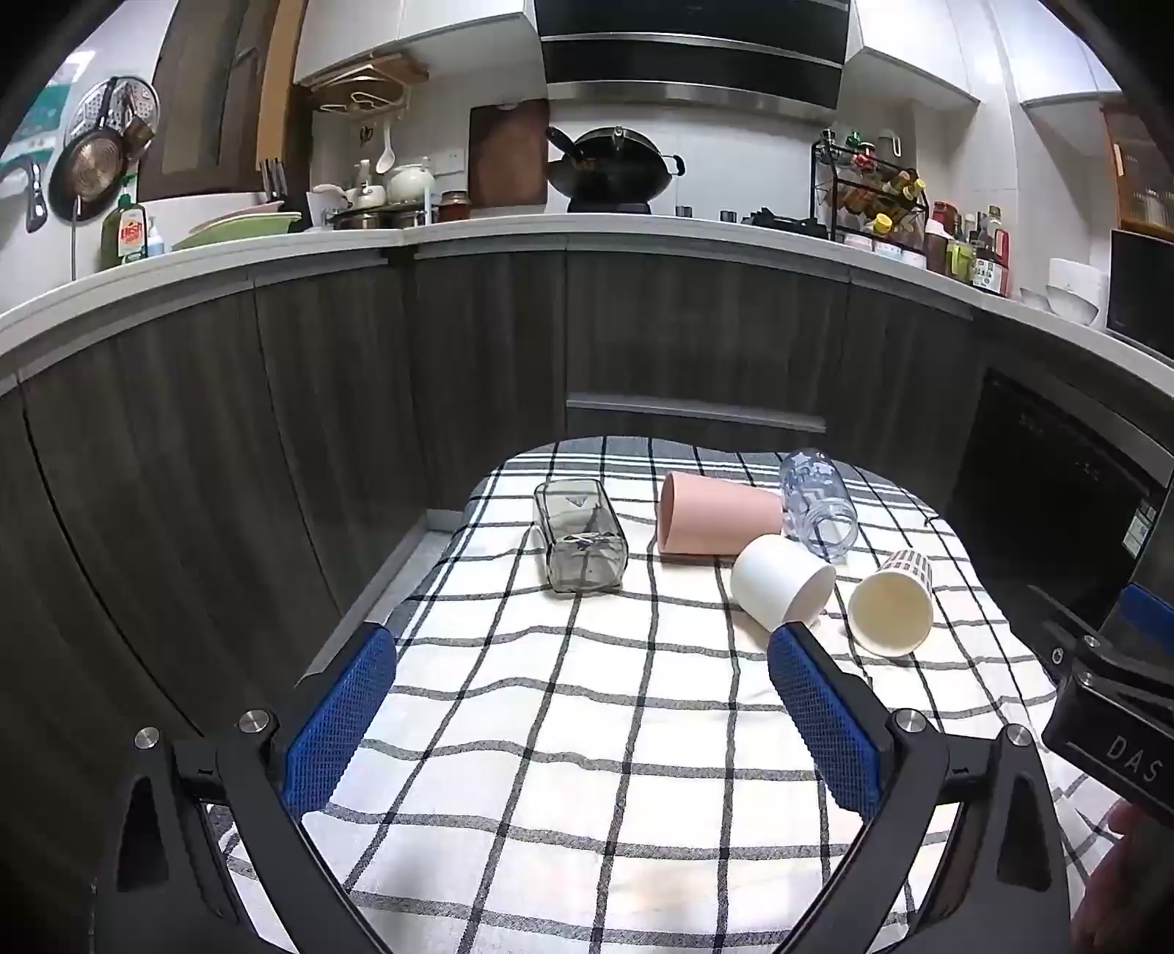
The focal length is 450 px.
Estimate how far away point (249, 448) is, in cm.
53.0
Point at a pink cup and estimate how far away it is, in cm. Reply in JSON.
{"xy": [706, 518], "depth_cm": 36.7}
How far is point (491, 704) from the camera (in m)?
0.26
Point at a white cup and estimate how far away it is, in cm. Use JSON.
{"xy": [890, 607], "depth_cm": 27.7}
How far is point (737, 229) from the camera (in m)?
0.69
